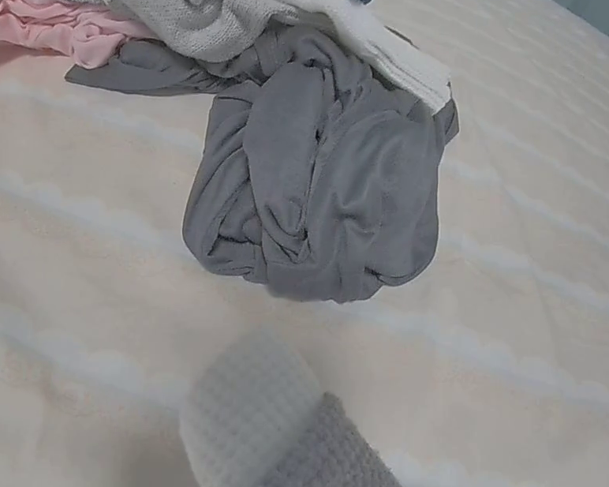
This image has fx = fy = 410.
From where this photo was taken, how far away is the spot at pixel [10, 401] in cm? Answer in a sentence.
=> The camera depth at the spot at pixel [10, 401] is 14 cm.
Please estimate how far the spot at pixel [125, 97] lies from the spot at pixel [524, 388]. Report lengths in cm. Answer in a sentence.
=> distance from the spot at pixel [125, 97] to the spot at pixel [524, 388] is roughly 33 cm
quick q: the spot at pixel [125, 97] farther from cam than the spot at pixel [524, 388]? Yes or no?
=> Yes.
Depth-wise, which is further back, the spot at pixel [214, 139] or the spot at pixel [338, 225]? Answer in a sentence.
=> Between the spot at pixel [214, 139] and the spot at pixel [338, 225], the more distant from the lens is the spot at pixel [214, 139].
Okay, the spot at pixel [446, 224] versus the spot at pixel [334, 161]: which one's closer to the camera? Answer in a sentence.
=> Between the spot at pixel [446, 224] and the spot at pixel [334, 161], the one closer to the camera is the spot at pixel [334, 161].
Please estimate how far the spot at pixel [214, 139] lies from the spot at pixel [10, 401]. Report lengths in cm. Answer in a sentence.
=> The distance from the spot at pixel [214, 139] to the spot at pixel [10, 401] is 18 cm.
